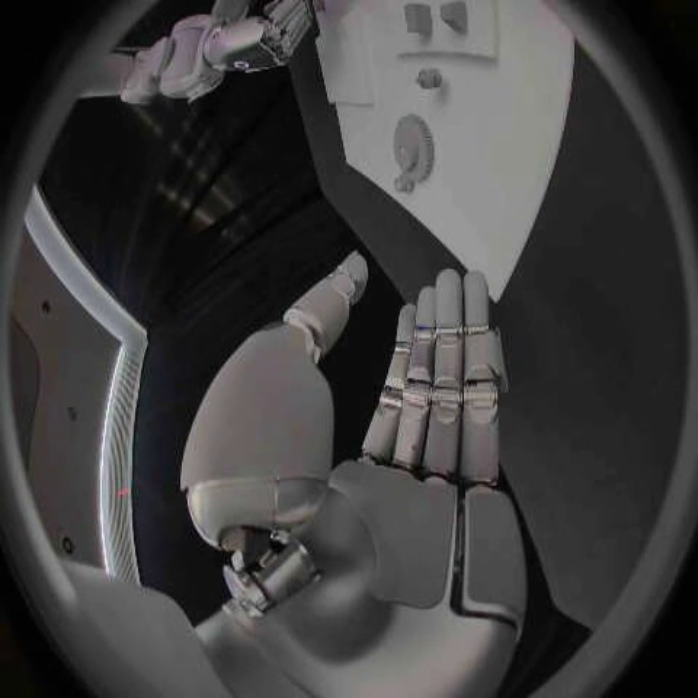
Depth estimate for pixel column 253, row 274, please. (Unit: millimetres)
1591 mm
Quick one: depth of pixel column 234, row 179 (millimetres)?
1535 mm
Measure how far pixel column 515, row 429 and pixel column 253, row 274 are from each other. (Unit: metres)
1.867 m
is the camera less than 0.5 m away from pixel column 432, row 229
yes
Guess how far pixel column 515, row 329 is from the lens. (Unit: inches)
6.6 in
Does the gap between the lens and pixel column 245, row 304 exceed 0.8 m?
yes
